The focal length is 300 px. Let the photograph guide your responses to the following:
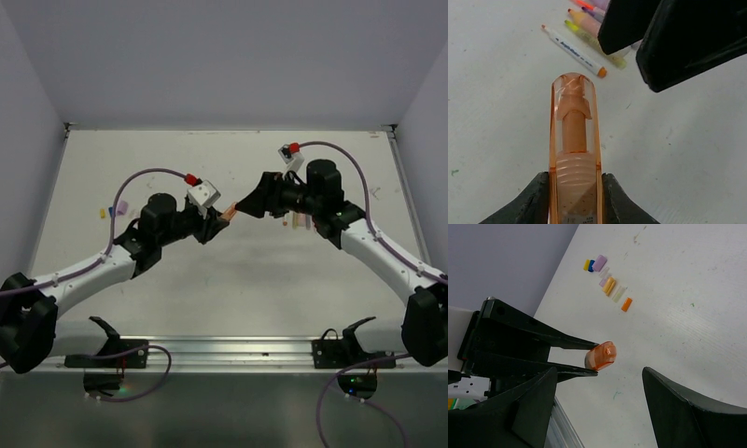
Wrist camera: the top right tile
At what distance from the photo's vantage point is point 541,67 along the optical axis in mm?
384

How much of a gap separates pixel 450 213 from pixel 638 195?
187mm

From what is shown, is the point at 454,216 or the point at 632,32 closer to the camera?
the point at 632,32

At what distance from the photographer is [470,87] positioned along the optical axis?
358 millimetres

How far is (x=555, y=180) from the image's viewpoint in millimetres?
134

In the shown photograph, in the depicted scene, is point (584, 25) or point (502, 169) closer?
point (502, 169)

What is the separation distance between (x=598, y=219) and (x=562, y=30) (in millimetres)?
326

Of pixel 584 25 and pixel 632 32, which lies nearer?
pixel 632 32

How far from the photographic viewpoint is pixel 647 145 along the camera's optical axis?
0.346 m

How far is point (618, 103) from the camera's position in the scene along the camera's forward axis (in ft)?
1.213

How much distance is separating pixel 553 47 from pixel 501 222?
33.9 cm

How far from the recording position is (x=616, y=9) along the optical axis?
160mm

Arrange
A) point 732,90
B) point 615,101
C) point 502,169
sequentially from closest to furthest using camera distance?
point 502,169, point 615,101, point 732,90

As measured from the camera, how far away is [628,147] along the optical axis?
13.47 inches

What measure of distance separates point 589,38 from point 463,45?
0.529 feet

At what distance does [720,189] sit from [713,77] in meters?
0.153

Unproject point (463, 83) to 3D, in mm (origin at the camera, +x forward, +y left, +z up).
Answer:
(360, 158, 33)

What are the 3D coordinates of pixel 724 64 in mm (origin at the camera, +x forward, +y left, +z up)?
(420, -176, 66)

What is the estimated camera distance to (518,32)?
408 millimetres

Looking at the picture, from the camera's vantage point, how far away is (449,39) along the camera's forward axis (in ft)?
1.280

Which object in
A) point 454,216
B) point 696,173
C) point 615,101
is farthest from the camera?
point 615,101

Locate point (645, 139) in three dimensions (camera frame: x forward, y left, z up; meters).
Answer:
(0.349, -0.056, -0.032)
